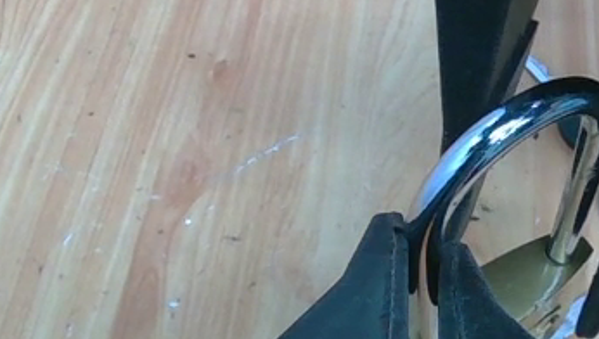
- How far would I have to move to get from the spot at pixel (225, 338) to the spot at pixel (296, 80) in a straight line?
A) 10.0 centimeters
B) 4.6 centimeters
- A
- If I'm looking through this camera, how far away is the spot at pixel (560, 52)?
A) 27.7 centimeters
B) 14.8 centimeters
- A
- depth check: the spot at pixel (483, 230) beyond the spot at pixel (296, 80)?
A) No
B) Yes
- A
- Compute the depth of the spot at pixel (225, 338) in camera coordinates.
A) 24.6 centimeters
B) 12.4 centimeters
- A
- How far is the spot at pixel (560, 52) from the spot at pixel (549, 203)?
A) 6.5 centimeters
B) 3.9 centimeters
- A
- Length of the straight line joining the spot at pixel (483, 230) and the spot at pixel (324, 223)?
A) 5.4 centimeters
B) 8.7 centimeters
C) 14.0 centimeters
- A
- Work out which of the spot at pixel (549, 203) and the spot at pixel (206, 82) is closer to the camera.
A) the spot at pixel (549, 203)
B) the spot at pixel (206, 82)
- A
